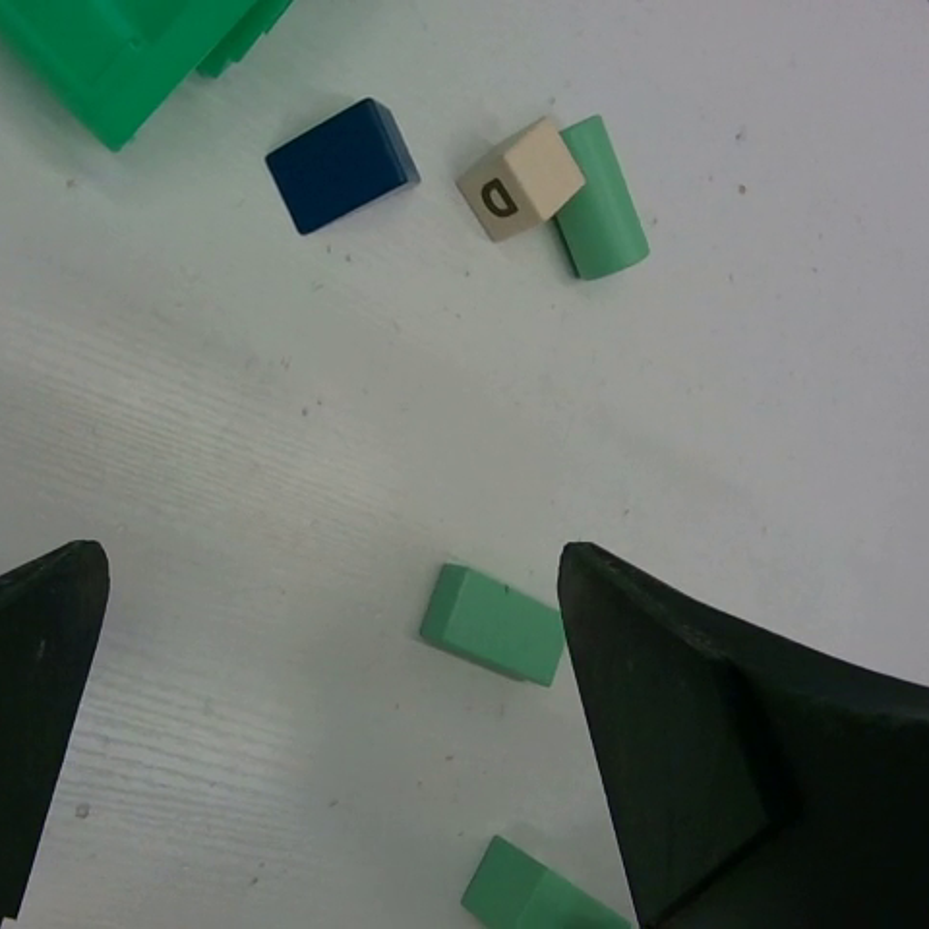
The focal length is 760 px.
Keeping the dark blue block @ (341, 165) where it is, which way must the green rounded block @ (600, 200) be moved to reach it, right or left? left
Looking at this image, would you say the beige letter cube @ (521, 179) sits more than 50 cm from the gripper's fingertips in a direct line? No
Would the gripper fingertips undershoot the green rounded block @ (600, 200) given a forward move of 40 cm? No
